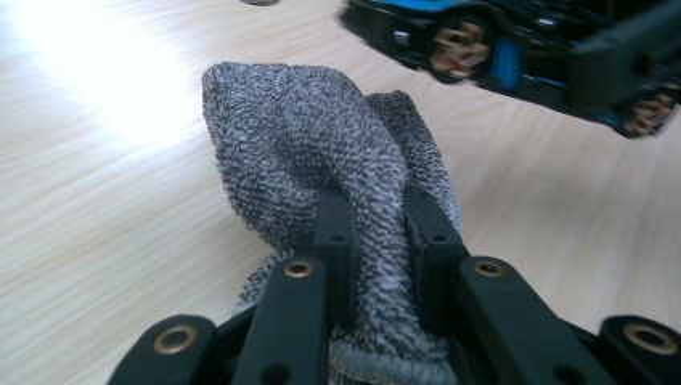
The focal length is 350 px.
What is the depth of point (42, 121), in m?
0.211
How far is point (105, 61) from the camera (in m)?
0.259
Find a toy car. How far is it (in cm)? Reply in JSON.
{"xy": [580, 56], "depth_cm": 11.2}
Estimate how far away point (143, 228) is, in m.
0.177
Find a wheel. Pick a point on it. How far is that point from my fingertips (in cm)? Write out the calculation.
Where the fingertips would meet: at (370, 215), depth ≈ 11.4 cm
Wheel: at (460, 47), depth ≈ 10.8 cm
Forward = object depth - fingertip depth = 10.8 - 11.4 = -0.6 cm
Right of the fingertips ≈ 2.8 cm
Down from the fingertips ≈ -5.3 cm
Total distance = sqrt(forward^2 + right^2 + down^2) = sqrt((-0.6)^2 + 2.8^2 + (-5.3)^2) = 6.0 cm
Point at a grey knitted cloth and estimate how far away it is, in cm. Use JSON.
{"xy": [304, 135], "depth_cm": 9.9}
